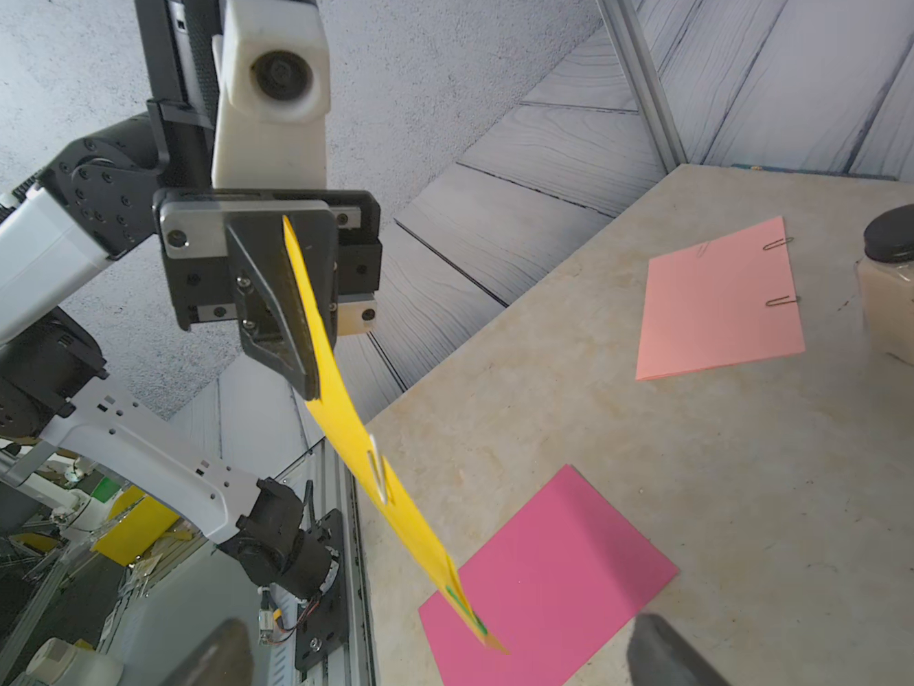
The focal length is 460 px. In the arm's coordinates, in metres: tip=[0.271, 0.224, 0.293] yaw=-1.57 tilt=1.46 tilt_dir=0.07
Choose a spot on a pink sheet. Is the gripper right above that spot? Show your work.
Pink sheet: pixel (568, 572)
Going straight down, the gripper lands: below the picture
Gap right in the picture ≈ -0.058 m
Gap up in the picture ≈ 0.183 m
Picture right, in the arm's axes = (cos(yaw), sin(yaw)) = (cos(-1.57), sin(-1.57)) = (0.001, -1.000)
Picture up, in the arm's axes = (-sin(yaw), cos(yaw)) = (1.000, 0.001)
Move = gap right * picture right + gap up * picture up = -0.058 * (0.001, -1.000) + 0.183 * (1.000, 0.001) = (0.183, 0.058) m
Target = tip + move = (0.271, 0.224) + (0.183, 0.058) = (0.454, 0.282) m
Length of the move = sqrt(0.183^2 + 0.058^2) = 0.192 m
Lined up (within 0.02 m)? 0.192 >= 0.02, so no
